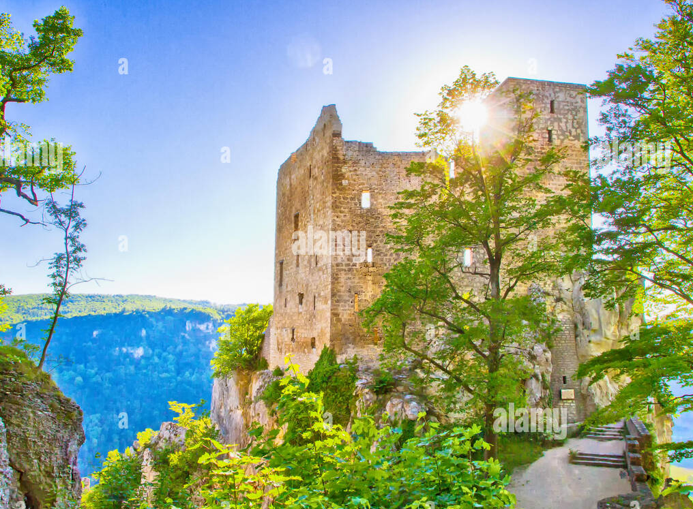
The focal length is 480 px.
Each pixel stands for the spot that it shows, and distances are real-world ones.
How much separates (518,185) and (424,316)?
201 inches

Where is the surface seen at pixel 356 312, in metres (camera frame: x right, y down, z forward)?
(0.38, 2.31, 18.80)

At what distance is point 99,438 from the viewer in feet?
221

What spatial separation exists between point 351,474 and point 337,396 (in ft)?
43.7

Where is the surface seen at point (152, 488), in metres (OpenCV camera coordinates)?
(-6.69, 8.08, 15.78)

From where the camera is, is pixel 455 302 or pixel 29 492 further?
pixel 455 302

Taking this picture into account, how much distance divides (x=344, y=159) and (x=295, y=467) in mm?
16866

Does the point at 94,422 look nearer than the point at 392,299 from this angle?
No

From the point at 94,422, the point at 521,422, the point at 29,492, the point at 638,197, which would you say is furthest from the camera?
the point at 94,422

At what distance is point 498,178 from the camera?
12333 millimetres

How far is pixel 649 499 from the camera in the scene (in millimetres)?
10133

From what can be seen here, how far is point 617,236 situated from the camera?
10851 millimetres

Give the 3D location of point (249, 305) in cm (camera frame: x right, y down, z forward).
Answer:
(-587, 309, 2833)

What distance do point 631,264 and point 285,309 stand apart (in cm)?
1520

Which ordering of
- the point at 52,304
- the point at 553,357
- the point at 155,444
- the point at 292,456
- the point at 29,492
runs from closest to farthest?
the point at 292,456 < the point at 29,492 < the point at 52,304 < the point at 553,357 < the point at 155,444

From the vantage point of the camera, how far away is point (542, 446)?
1558 cm

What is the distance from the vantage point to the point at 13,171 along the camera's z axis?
9.98 metres

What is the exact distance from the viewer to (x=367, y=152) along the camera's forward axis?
20138 mm

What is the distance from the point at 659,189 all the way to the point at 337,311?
1138 cm

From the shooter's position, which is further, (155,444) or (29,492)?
(155,444)

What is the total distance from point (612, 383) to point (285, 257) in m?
15.2

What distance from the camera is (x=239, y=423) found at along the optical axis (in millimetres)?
25337

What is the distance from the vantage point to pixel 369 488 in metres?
3.79
